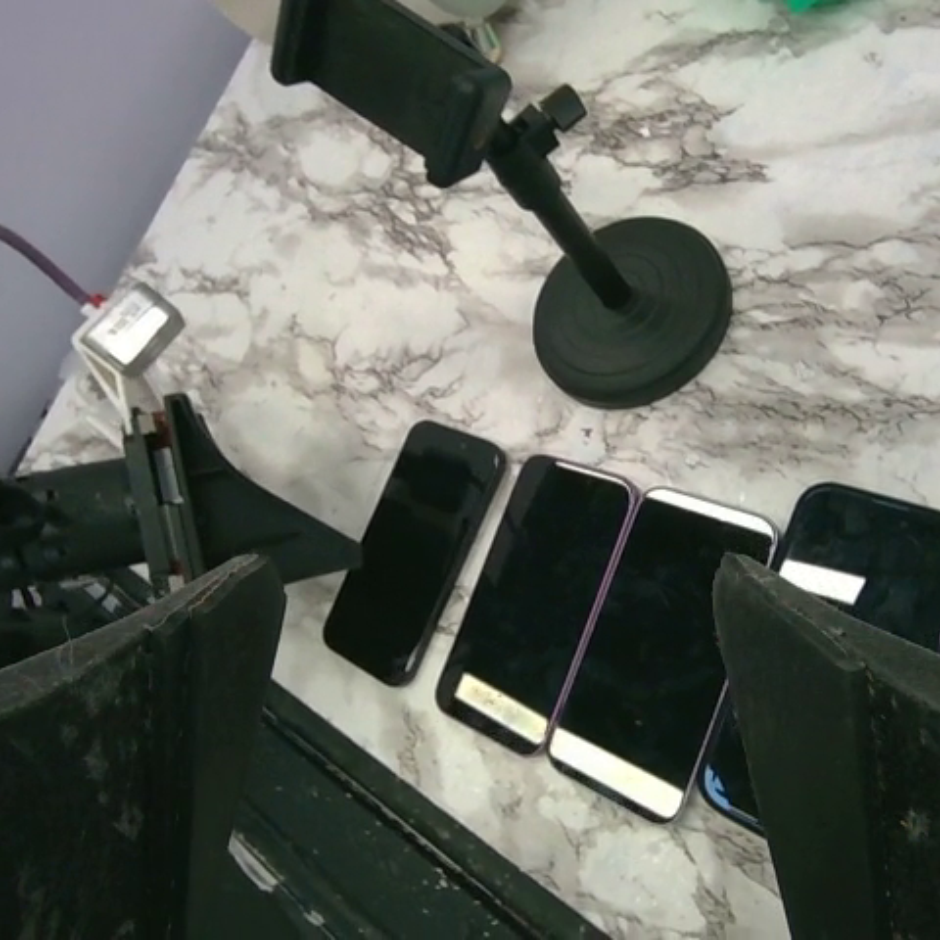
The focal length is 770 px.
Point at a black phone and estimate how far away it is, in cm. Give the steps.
Location: (631, 733)
Opposite edges: (608, 797), (718, 505)
Size in the image = sqrt((718 - 608)**2 + (797 - 505)**2) = 312 px
Actual size ~ 14.3 cm
Depth = focal length * actual size / size in the image = 770 * 14.3 / 312 = 35.3 cm
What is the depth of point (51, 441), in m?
0.665
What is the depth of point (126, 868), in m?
0.091
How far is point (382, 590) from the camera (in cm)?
44.1
